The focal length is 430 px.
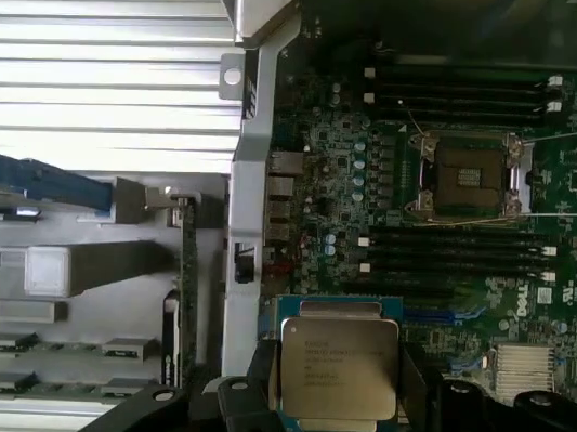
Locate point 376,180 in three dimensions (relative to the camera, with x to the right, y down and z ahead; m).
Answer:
(0.073, -0.030, 0.356)

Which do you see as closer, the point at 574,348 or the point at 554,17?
the point at 554,17

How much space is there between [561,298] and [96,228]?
0.405 m

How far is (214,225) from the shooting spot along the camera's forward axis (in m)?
0.379

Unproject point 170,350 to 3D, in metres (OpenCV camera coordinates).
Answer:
(-0.084, 0.096, 0.303)

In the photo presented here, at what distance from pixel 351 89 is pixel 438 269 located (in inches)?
6.59

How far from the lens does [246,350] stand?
0.207 metres

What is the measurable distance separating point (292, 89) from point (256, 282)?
0.210 m

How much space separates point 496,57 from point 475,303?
0.201 metres

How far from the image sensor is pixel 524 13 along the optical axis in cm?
27.0

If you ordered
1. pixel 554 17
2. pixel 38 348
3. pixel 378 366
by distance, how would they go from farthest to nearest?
pixel 38 348 > pixel 554 17 > pixel 378 366

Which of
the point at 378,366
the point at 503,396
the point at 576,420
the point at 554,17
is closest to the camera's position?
the point at 576,420

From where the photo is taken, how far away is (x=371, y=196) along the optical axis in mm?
357

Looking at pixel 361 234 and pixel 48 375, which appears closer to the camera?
pixel 361 234

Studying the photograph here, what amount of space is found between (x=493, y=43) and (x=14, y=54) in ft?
1.362

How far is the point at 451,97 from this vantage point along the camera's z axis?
354mm

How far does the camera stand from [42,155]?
0.398 meters

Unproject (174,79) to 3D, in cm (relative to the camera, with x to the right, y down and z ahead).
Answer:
(-10.2, -12.2, 39.0)

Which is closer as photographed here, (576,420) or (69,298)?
(576,420)

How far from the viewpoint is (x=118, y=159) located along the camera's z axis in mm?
392

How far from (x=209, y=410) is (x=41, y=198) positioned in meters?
0.227

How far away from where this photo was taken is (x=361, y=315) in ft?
0.455

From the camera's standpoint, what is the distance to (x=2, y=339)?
0.366m
